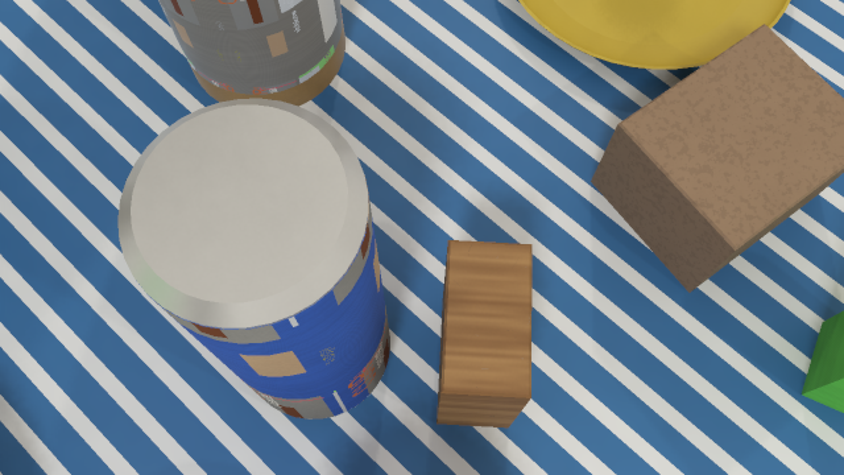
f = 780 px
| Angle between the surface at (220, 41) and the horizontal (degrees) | 90 |
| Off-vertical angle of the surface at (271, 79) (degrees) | 0 |
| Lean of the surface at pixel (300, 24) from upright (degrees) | 0 |
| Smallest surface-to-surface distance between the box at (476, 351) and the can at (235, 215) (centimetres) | 1.8 |
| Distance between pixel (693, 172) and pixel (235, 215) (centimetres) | 16.4 |
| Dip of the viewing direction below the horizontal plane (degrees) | 69 |
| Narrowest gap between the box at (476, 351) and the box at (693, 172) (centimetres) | 5.7 |
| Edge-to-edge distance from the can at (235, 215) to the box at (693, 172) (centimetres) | 9.8 |
